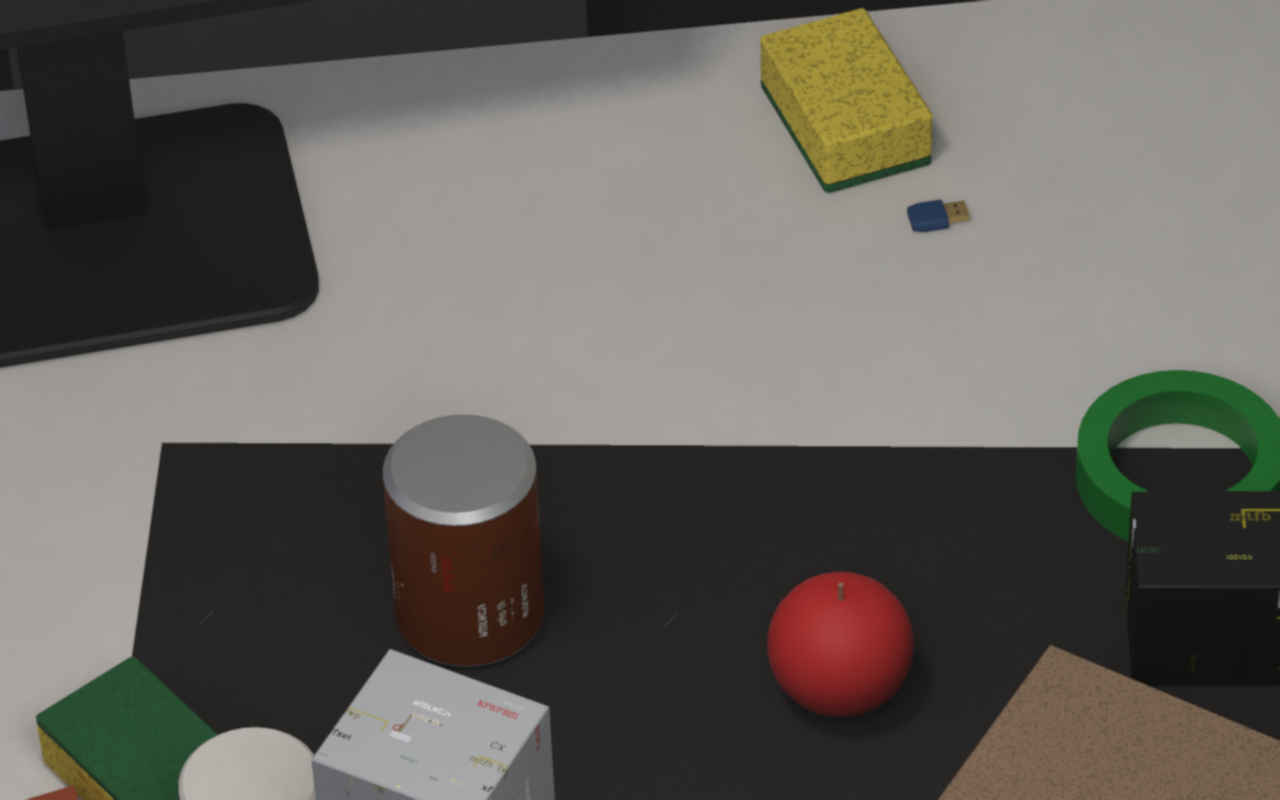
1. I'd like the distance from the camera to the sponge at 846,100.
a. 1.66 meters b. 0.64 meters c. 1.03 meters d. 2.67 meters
d
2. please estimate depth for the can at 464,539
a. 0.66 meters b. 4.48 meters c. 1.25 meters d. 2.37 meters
d
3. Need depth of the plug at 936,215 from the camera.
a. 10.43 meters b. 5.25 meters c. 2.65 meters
c
